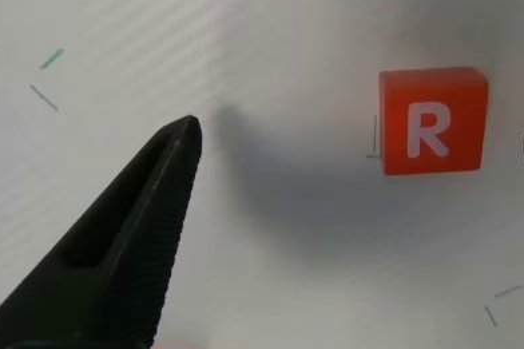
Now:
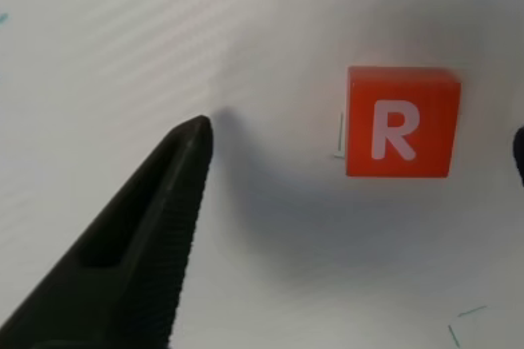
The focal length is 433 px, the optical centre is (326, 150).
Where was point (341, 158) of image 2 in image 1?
[376, 157]
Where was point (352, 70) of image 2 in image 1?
[384, 76]
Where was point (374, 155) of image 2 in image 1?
[410, 154]
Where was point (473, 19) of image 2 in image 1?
[495, 19]
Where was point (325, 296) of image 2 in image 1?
[366, 287]
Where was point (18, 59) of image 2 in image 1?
[72, 88]
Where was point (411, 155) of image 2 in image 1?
[444, 152]
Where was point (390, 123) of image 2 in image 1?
[424, 124]
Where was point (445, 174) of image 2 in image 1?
[478, 167]
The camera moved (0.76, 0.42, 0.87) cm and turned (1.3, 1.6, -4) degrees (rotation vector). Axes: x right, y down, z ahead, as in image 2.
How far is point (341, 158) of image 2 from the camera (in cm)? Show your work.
In image 1: (376, 157)
Lens distortion: small
Corrected for the turn = (376, 157) rotated by (-1.3, -1.6, 4) degrees = (363, 170)
Parallax in x = 363 - 341 = 22 px
Pixels from centre = 363 - 326 = 37 px
Depth = (focal length × move right - pixels from centre × move ahead) / parallax = (433 × 0.76 - 37 × 0.87) / 22 = (329.08 - 32.19) / 22 = 296.89 / 22 = 13.5 cm
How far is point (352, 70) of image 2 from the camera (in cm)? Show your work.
In image 1: (384, 76)
Lens distortion: small
Corrected for the turn = (384, 76) rotated by (-1.3, -1.6, 4) degrees = (376, 90)
Parallax in x = 376 - 352 = 24 px
Pixels from centre = 376 - 326 = 50 px
Depth = (focal length × move right - pixels from centre × move ahead) / parallax = (433 × 0.76 - 50 × 0.87) / 24 = (329.08 - 43.5) / 24 = 285.58 / 24 = 11.9 cm
